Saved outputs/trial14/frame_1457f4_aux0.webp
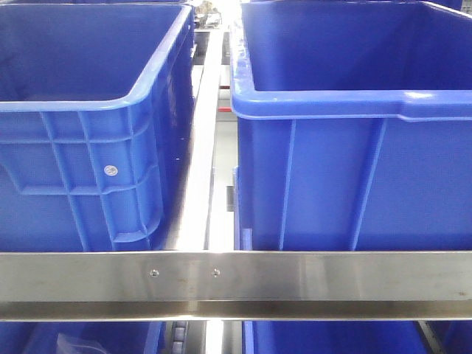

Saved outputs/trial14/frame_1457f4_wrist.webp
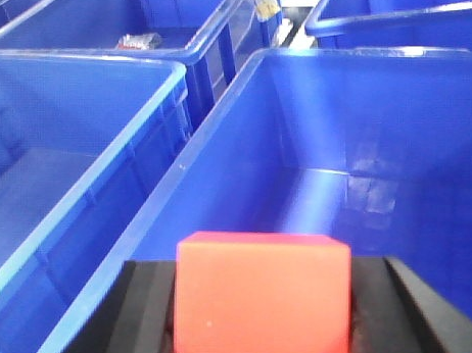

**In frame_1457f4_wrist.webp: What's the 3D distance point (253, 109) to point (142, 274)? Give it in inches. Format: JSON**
{"estimate_in": 18.1}

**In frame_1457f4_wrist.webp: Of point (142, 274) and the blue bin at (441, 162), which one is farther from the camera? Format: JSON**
{"estimate": "blue bin at (441, 162)"}

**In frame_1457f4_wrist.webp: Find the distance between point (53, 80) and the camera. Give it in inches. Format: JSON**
{"estimate_in": 26.4}

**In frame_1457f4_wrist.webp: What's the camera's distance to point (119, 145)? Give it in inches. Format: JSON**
{"estimate_in": 18.9}

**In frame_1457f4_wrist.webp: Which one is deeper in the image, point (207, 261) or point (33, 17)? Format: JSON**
{"estimate": "point (33, 17)"}

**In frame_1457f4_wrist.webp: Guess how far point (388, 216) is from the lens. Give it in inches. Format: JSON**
{"estimate_in": 22.6}

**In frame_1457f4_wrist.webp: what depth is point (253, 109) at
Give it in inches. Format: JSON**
{"estimate_in": 21.9}

